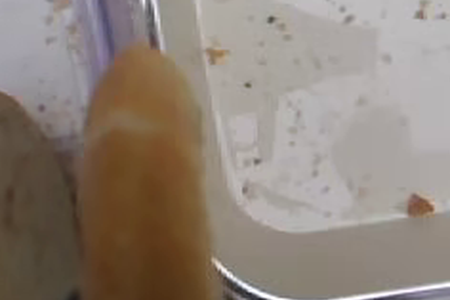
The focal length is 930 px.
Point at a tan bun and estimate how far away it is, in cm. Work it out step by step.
Location: (151, 287)
Endpoints: (82, 270), (211, 261)
Size in pixels = sqrt((211 - 82)^2 + (270 - 261)^2) = 129 px
Physical size: about 1.2 cm
Distance = focal length * physical size / size in pixels = 930 * 1.2 / 129 = 8.7 cm
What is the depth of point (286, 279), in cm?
22.1
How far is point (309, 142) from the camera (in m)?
0.230
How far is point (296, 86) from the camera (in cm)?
22.7
